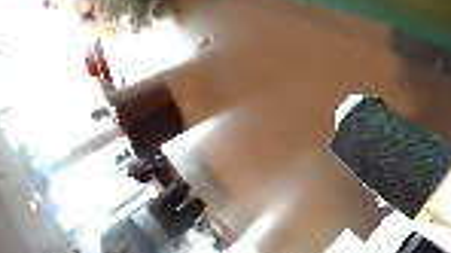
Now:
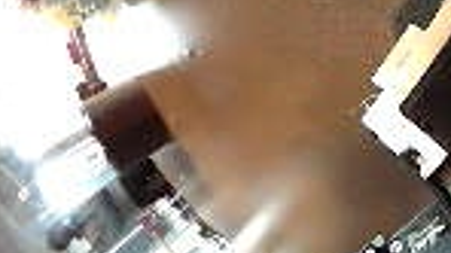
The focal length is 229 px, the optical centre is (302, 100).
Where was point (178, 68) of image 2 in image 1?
[200, 67]
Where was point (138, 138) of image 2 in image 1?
[157, 126]
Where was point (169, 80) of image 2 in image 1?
[190, 78]
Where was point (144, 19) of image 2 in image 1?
[165, 30]
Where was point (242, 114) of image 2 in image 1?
[240, 97]
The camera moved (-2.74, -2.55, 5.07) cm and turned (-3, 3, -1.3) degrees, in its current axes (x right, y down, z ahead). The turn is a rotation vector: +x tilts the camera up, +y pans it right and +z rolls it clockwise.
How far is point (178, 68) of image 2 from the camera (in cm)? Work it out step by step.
Match in image 1: (200, 67)
Lens distortion: too large to triangulate
Estimated depth: about 18.8 cm
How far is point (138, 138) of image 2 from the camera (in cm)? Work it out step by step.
Match in image 1: (157, 126)
Lens distortion: too large to triangulate
Estimated depth: about 26.0 cm
